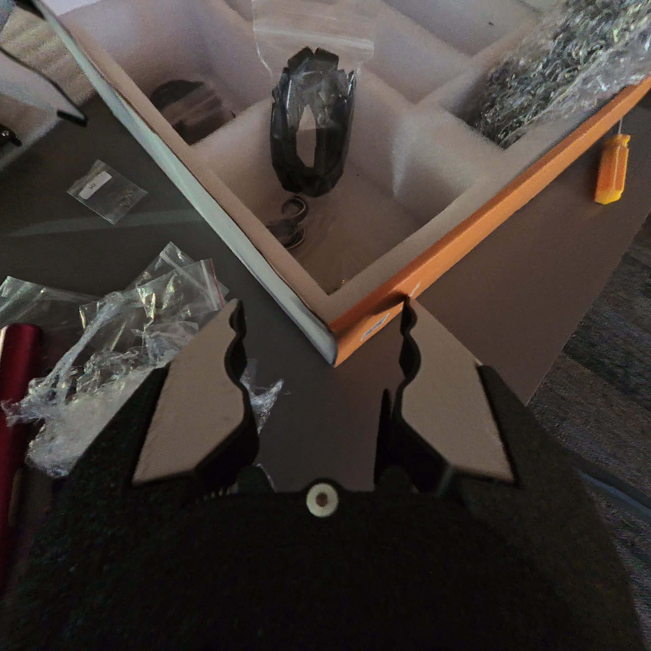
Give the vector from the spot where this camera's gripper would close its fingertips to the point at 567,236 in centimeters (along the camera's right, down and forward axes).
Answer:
(20.1, -5.8, 7.4)

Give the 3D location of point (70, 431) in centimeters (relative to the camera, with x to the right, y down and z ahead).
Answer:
(-12.7, 5.3, 13.6)

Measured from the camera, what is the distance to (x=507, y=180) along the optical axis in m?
0.149

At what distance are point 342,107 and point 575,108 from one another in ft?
0.419

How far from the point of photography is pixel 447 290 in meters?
0.212

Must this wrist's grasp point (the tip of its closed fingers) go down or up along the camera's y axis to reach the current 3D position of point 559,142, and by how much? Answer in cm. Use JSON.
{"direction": "up", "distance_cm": 8.9}

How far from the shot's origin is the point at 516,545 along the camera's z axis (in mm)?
49

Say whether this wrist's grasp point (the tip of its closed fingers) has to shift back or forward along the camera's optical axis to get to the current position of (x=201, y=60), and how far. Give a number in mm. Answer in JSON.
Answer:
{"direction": "forward", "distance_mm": 102}

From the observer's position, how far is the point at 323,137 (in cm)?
17.6

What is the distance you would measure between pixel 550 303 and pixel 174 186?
1.074 ft

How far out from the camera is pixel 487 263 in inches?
8.61

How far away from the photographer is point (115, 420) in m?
0.071

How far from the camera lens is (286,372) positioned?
0.638ft

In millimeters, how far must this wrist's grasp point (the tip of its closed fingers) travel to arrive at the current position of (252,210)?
112

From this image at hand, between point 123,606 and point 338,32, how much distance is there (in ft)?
0.955

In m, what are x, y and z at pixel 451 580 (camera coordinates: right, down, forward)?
(0.019, 0.039, 0.042)

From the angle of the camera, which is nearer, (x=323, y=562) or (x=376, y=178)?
(x=323, y=562)

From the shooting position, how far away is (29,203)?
0.784ft

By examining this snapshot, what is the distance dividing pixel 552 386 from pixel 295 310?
105.4cm

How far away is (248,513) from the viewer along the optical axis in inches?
1.95

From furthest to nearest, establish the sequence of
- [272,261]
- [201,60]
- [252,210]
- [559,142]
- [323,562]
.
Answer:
[201,60]
[252,210]
[559,142]
[272,261]
[323,562]

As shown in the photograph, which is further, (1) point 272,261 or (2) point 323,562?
(1) point 272,261

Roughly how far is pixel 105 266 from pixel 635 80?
0.350m

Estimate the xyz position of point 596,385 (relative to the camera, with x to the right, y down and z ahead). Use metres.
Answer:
(0.867, 0.193, 0.874)

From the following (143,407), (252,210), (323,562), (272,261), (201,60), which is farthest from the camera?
(201,60)

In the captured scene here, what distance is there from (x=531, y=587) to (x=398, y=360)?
0.157 m

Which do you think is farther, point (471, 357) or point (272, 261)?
point (272, 261)
